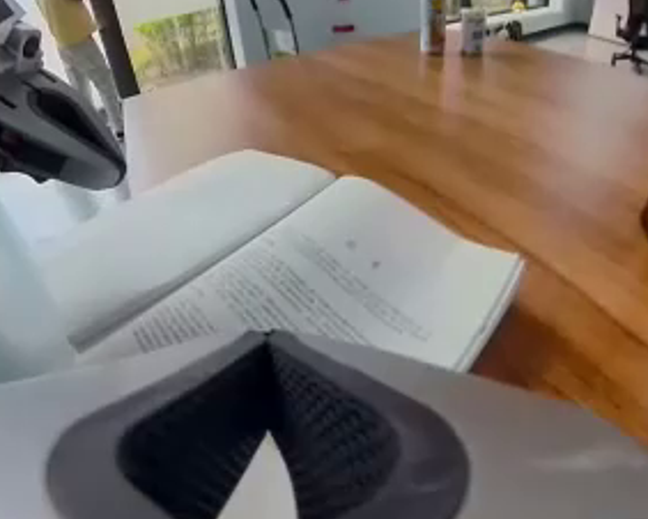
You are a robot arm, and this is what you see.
Input: The spot at (118, 72) is how far from the camera?
Output: 2133 mm
Input: What's the camera depth reading for the spot at (10, 90)?
Output: 154 mm
Input: What's the camera's distance to the spot at (159, 148)?
Output: 470 mm
Input: What's the straight distance from the spot at (217, 370) over to the spot at (263, 198)?
Output: 231 mm
Input: Verify: the spot at (492, 70) has smaller depth from the camera than the spot at (263, 198). Answer yes or no.
Output: no
Input: Tell me: the spot at (203, 217) or the spot at (217, 370), which is nearer the camera?
Output: the spot at (217, 370)
